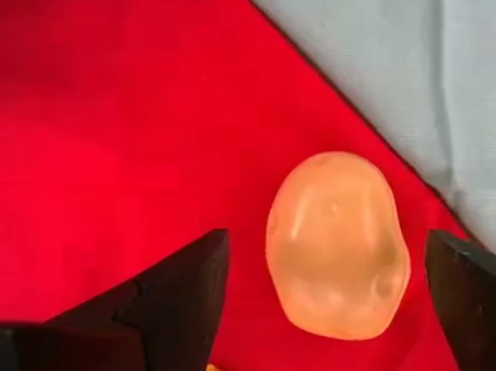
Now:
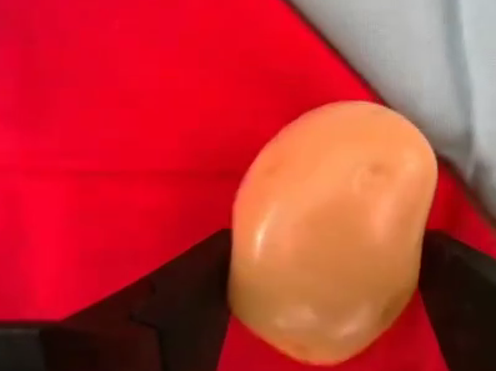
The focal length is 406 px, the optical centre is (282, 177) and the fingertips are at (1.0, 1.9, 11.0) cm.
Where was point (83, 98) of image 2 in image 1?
[166, 137]
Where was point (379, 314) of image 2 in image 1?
[385, 297]
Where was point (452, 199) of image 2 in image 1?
[441, 215]
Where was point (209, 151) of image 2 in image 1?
[254, 177]
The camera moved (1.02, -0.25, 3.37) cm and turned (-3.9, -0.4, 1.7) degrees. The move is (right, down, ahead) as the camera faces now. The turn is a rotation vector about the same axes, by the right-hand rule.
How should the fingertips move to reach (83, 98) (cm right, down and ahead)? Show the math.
In image 1: (166, 137)
Lens distortion: small
Without the rotation = (166, 137) rotated by (3.9, 0.4, -1.7) degrees = (167, 112)
Disparity in x = 167 − 83 = 84 px
Pixels from centre = 167 − 282 = -115 px
Depth = (focal length × move right − pixels from centre × move ahead) ÷ disparity = (406 × 1.02 − (-115) × 3.37) ÷ 84 = (414.12 − (-387.55)) ÷ 84 = 801.67 ÷ 84 = 9.5 cm
Right of the camera = (x − centre x) × depth ÷ focal length = (83 − 282) × 9.5 ÷ 406 = -4.7 cm
Down from the camera = (y − centre y) × depth ÷ focal length = (98 − 177) × 9.5 ÷ 406 = -1.8 cm
Offset = (right, down, depth) − fingertips = (-4.7, -1.8, 9.5) − (1.0, 1.9, 11.0) = (-5.7, -3.7, -1.5) cm
Between the fingers? no
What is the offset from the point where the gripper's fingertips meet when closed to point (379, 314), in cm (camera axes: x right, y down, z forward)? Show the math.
In image 1: (385, 297)
Lens distortion: small
Without the rotation = (385, 297) rotated by (3.9, 0.4, -1.7) degrees = (389, 265)
Disparity in y = 265 − 314 = -49 px
Pixels from centre = 265 − 177 = 88 px
Depth = (focal length × move down − pixels from centre × move ahead) ÷ disparity = (406 × (-0.25) − 88 × 3.37) ÷ (-49) = (-101.5 − 296.56) ÷ (-49) = -398.06 ÷ (-49) = 8.1 cm
Right of the camera = (x − centre x) × depth ÷ focal length = (379 − 282) × 8.1 ÷ 406 = 1.9 cm
Down from the camera = (y − centre y) × depth ÷ focal length = (314 − 177) × 8.1 ÷ 406 = 2.7 cm
Offset = (right, down, depth) − fingertips = (1.9, 2.7, 8.1) − (1.0, 1.9, 11.0) = (0.9, 0.8, -2.9) cm
Between the fingers? maybe
